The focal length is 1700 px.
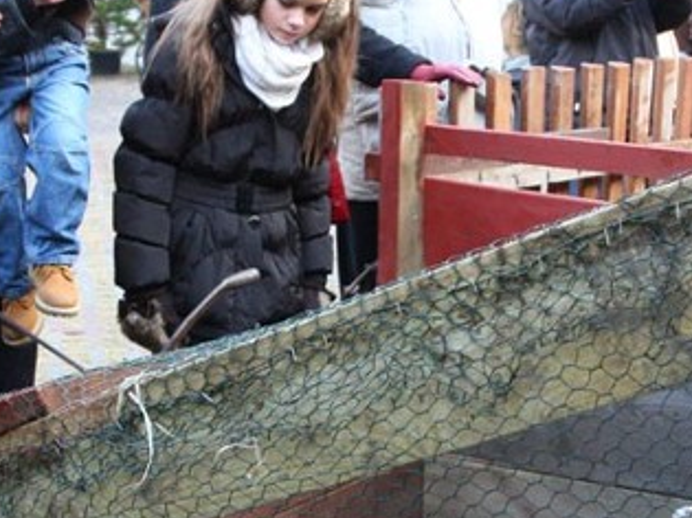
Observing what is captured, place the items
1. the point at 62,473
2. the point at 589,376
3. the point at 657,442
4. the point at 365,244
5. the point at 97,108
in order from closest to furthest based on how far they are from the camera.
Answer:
the point at 589,376 → the point at 62,473 → the point at 657,442 → the point at 365,244 → the point at 97,108

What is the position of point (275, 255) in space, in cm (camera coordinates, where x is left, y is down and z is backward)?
(15, -1, -372)

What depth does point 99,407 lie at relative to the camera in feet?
4.57

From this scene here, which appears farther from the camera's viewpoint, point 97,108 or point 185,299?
point 97,108

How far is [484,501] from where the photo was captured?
3.28m

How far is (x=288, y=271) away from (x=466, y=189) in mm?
585

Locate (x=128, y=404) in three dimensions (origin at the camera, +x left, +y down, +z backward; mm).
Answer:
(174, 117, -1358)

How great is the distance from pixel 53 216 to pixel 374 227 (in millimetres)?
1657

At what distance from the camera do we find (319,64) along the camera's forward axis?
12.0ft

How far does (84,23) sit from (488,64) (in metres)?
2.16

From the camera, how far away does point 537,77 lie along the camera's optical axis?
4890mm

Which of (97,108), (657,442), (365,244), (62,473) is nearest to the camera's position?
(62,473)

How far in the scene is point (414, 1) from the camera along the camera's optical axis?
499 cm

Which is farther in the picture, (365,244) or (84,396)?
(365,244)

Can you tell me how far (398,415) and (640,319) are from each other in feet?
0.64

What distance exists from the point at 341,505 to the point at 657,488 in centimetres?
59

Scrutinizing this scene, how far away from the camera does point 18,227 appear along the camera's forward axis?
338 centimetres

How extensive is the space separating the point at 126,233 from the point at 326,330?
7.61 ft

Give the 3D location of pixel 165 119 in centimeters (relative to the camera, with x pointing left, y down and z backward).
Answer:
(37, -29, -354)

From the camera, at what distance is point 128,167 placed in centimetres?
354

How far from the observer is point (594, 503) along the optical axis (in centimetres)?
296

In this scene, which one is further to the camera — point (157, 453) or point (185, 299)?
point (185, 299)

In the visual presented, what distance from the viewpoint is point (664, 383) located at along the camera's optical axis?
3.75ft
